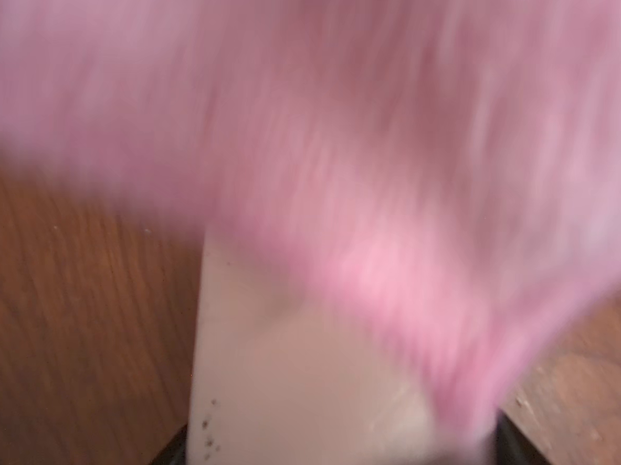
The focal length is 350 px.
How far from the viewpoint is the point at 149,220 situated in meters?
0.116

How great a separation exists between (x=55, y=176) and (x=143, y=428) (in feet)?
0.250

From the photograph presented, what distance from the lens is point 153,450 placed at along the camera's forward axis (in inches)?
4.11

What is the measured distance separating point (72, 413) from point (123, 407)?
13mm

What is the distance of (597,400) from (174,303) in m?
0.132

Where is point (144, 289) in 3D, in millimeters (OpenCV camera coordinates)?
(-48, 15, 112)

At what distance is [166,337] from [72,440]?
1.32 inches

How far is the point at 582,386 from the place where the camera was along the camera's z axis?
0.337 feet

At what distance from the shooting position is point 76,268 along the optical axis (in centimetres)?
11.4

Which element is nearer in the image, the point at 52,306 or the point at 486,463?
the point at 486,463

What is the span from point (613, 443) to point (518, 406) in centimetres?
3.2

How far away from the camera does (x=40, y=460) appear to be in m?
0.106

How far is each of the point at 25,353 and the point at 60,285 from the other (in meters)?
0.019

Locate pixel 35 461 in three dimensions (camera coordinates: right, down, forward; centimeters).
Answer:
(-7.2, 5.7, 10.6)

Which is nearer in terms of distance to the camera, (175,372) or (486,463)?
(486,463)

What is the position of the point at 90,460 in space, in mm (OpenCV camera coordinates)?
(-58, 57, 105)

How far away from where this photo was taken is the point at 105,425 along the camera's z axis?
0.106 meters

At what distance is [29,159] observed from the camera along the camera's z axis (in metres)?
0.120

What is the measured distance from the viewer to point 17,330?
11.2 cm

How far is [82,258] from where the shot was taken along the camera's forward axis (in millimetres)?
115
